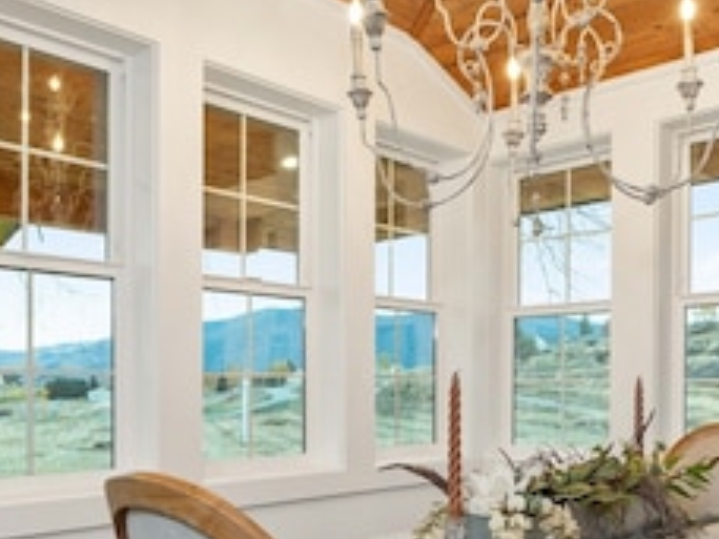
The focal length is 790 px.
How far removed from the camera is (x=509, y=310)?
4151 mm

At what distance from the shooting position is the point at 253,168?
3362 millimetres

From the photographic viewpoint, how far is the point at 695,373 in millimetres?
3398

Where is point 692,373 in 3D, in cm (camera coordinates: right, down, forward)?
(148, 48, 341)

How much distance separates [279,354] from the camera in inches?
131

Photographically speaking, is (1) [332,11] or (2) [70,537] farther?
(1) [332,11]

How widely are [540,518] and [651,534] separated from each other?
505 mm

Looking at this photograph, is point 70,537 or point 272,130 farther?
point 272,130

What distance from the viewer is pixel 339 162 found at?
345cm

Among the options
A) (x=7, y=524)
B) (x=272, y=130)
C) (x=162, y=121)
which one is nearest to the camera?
(x=7, y=524)

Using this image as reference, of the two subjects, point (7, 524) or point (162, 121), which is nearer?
point (7, 524)

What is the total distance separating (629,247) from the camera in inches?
139

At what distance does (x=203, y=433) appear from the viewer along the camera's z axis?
2.89 m

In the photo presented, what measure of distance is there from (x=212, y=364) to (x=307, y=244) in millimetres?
705

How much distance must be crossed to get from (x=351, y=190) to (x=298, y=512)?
4.50 ft

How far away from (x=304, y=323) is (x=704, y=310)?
1759 mm

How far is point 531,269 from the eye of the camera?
4.14 metres

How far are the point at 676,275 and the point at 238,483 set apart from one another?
2.12 m

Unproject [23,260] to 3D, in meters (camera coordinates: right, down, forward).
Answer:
(-1.08, -0.01, 2.61)

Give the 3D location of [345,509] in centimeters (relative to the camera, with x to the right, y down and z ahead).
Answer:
(-6, 104, 323)

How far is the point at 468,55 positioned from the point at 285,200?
119cm

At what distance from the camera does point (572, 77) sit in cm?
368

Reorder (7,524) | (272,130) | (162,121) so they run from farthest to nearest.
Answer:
(272,130) > (162,121) > (7,524)
